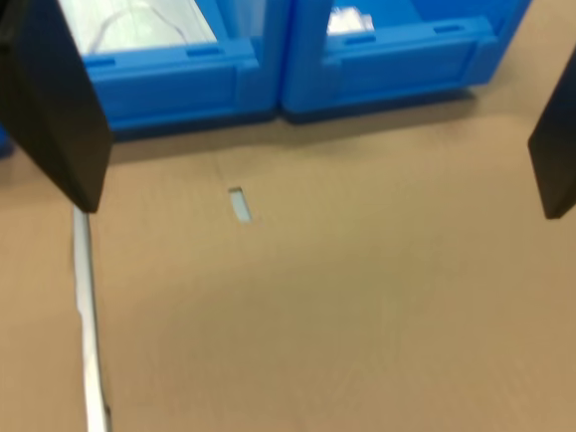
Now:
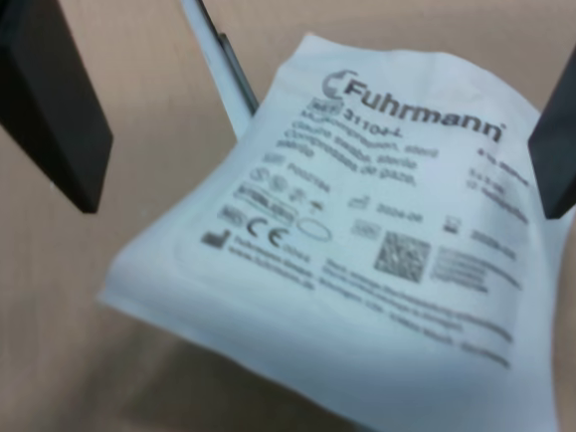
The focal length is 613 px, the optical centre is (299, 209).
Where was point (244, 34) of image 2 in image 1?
[127, 405]
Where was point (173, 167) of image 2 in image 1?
out of view
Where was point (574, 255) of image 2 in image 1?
out of view
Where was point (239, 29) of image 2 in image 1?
[124, 399]
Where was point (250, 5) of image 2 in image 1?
[140, 366]
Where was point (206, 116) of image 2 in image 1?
out of view
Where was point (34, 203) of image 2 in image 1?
out of view
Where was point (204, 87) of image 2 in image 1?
out of view
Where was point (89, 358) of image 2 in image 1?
out of view
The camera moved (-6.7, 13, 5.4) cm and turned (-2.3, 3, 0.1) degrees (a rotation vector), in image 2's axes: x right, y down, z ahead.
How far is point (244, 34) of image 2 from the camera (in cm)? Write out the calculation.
In image 1: (127, 405)
Lens distortion: small
Without the rotation = (127, 405) rotated by (2.3, -3, -0.1) degrees = (94, 381)
Shift in y = 381 - 34 = 347 px
Pixels from centre = 381 - 209 = 172 px
Depth = (focal length × move down - pixels from centre × move ahead) / shift = (613 × 13 - 172 × 5.4) / 347 = (7969 - 928.8) / 347 = 7040.2 / 347 = 20.3 cm
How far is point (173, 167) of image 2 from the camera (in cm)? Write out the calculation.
In image 1: out of view, so can't triangulate
Estimated depth ≈ 15.9 cm
